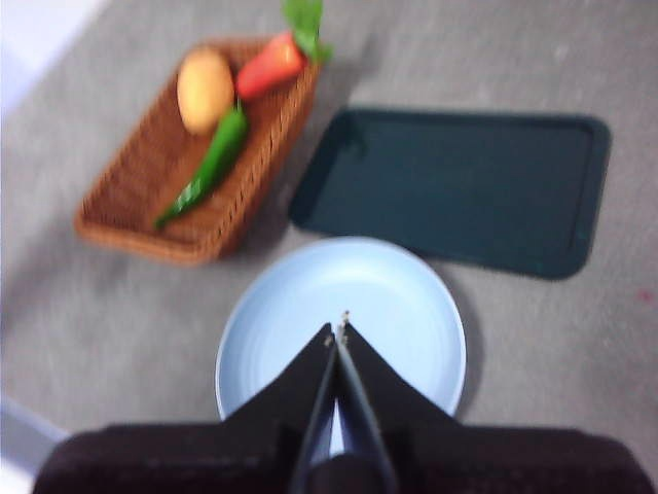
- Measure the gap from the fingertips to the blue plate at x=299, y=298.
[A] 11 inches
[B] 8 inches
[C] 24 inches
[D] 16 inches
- A
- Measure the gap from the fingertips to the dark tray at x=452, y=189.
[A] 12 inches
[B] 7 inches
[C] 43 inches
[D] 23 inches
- A
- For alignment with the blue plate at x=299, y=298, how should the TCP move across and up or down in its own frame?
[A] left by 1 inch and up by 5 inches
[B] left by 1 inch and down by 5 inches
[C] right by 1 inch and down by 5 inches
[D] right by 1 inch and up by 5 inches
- B
